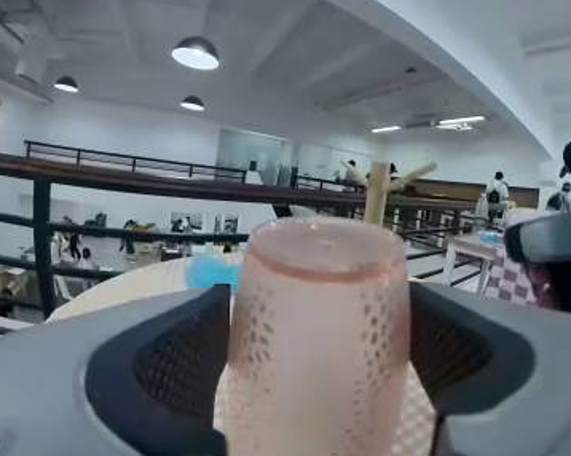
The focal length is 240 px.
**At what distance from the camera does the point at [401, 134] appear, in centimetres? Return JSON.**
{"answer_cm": 610.3}

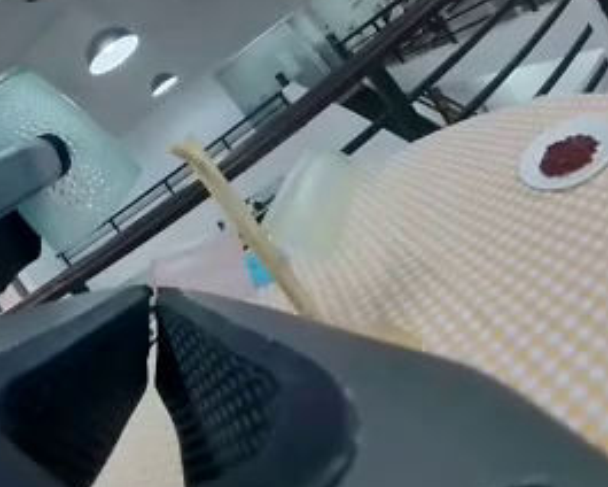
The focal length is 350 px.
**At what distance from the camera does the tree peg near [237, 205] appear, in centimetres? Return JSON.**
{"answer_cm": 34.9}

